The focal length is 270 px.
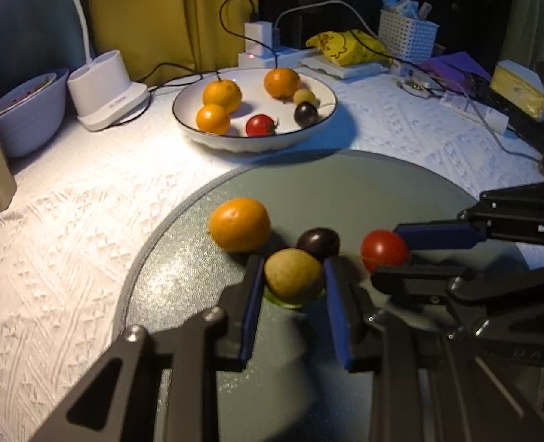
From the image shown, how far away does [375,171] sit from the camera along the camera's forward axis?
216 mm

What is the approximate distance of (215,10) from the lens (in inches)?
11.89

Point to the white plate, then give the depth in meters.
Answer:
[325, 92], 0.273 meters

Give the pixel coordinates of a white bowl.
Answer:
[32, 112]

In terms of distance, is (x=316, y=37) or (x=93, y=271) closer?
(x=93, y=271)

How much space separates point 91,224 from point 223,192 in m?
0.114

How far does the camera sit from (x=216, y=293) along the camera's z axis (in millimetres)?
147

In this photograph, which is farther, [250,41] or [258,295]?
[250,41]

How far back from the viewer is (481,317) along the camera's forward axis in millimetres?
73

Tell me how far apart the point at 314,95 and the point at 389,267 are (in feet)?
0.733

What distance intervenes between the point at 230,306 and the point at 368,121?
0.881 ft

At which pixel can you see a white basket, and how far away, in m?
[407, 30], 0.343 m

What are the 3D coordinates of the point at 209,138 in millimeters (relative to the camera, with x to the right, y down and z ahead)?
(-53, -68, 208)

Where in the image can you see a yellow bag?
(346, 47)

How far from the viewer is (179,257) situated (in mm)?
162

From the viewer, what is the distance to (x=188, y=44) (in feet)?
1.091

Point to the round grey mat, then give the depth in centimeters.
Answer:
[338, 189], 20.3 centimeters

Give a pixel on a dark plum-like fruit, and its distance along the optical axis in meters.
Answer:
(318, 243), 0.138 meters

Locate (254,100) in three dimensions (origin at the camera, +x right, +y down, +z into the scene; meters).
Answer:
(-0.022, -0.143, 0.291)

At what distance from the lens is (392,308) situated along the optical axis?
13.8cm

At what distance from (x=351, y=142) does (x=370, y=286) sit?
0.157 meters

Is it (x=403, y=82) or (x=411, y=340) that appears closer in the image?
(x=411, y=340)

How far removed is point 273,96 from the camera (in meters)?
0.288
